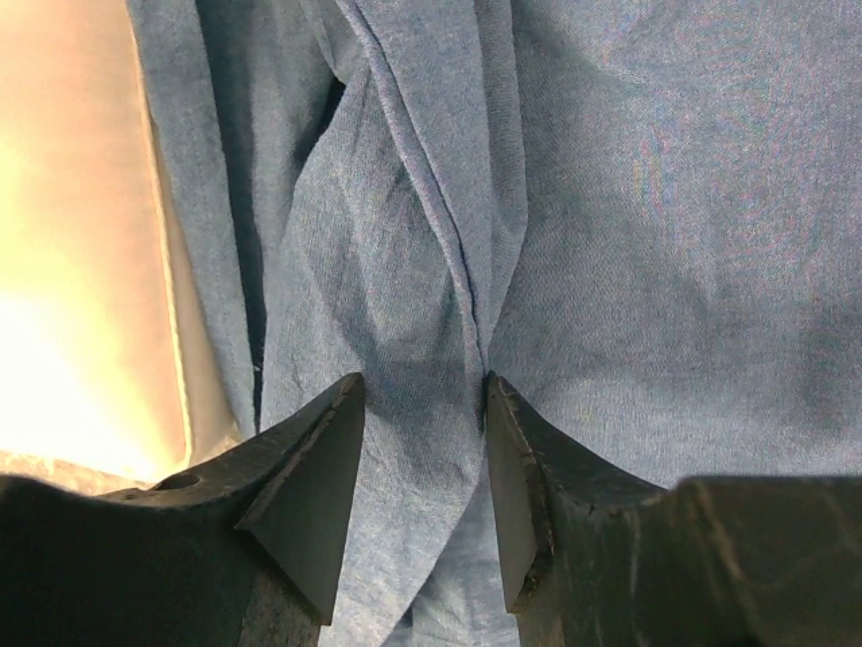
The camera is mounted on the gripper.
What lateral direction should the gripper take to approach the pillowcase at (647, 175)? right
In the photo, does the pillow at (68, 243) lie right or left of the pillowcase at (647, 175)? left
